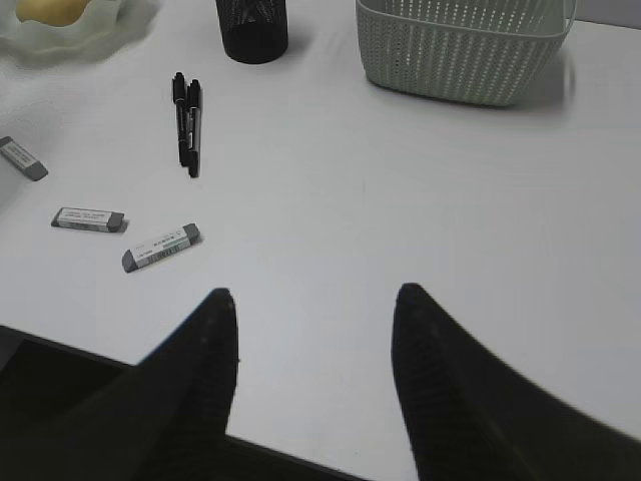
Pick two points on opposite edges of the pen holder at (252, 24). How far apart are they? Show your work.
Real size ~ 7.1 cm
Edge pixels: (221, 32), (286, 32)
Size in pixels = 286 - 221 = 65 px
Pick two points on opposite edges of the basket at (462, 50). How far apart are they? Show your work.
Real size ~ 18.0 cm
Edge pixels: (361, 53), (555, 53)
Size in pixels = 555 - 361 = 194 px
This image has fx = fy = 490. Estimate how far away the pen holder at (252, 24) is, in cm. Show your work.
Distance = focal length * real size / size in pixels = 490 * 7.1 / 65 = 53.5 cm
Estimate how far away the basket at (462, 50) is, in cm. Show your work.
Distance = focal length * real size / size in pixels = 490 * 18.0 / 194 = 45.5 cm
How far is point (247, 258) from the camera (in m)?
0.394
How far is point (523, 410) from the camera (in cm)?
7.0
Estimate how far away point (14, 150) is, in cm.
46.0
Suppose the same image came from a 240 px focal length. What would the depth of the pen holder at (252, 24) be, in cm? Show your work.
Distance = focal length * real size / size in pixels = 240 * 7.1 / 65 = 26.2 cm
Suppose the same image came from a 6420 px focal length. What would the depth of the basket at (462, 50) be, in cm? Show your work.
Distance = focal length * real size / size in pixels = 6420 * 18.0 / 194 = 595.7 cm
